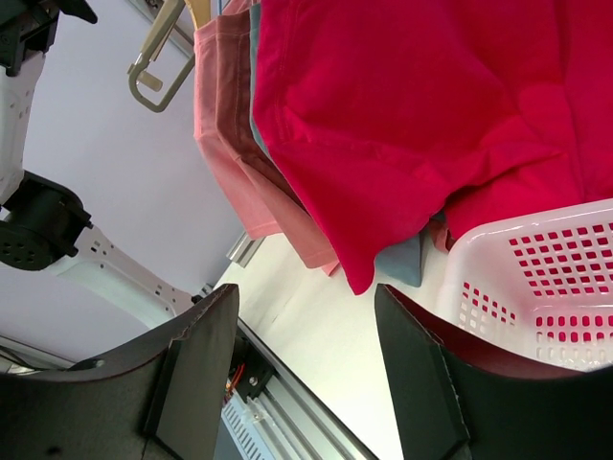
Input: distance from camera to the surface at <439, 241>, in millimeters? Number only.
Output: 482
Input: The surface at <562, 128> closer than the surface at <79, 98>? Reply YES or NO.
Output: YES.
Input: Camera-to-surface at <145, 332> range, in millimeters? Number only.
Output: 880
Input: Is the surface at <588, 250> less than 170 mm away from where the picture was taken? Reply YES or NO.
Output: NO.
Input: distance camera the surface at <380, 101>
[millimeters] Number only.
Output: 360
